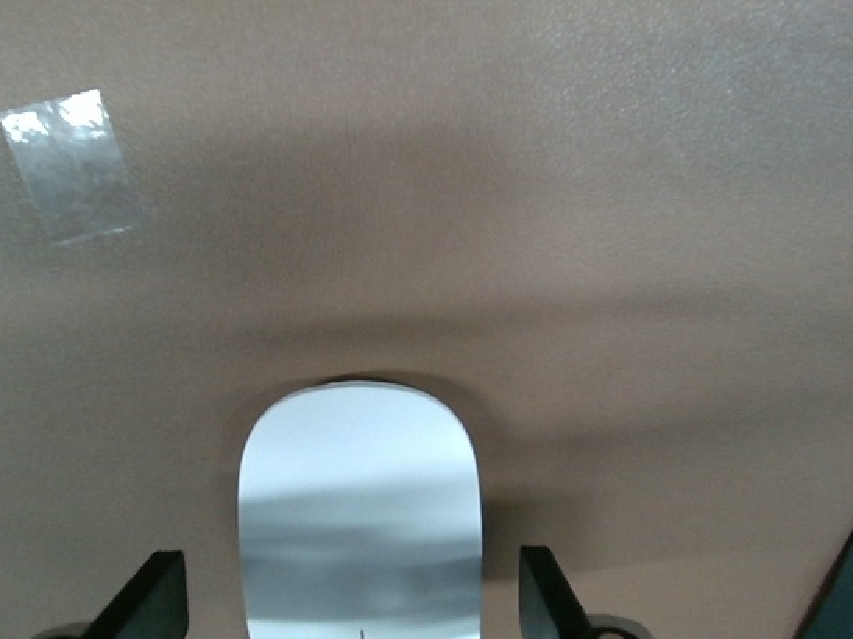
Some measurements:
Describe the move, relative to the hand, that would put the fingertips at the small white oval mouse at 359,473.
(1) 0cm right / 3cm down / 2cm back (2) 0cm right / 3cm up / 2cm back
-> (2) 0cm right / 3cm up / 2cm back
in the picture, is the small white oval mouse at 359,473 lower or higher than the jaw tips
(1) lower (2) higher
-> (2) higher
